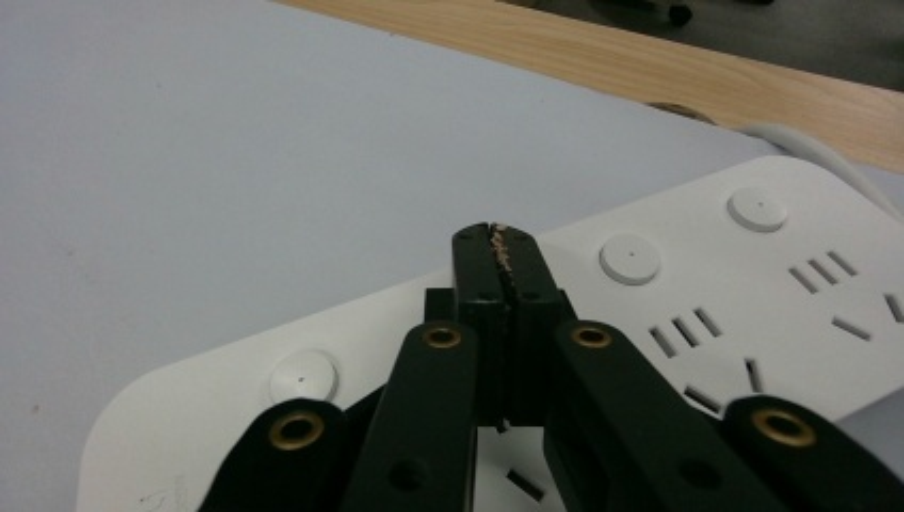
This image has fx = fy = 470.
[request] check: width of the round white button @ (x=630, y=257) < 30 mm?
[reply] yes
